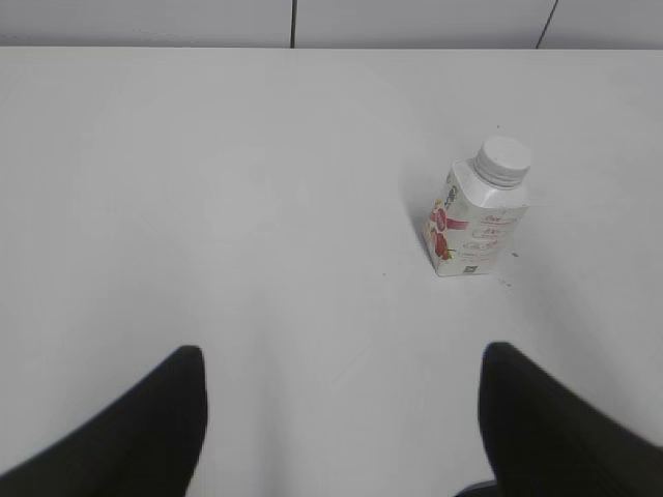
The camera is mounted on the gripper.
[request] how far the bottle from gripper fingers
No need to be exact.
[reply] ~11 inches
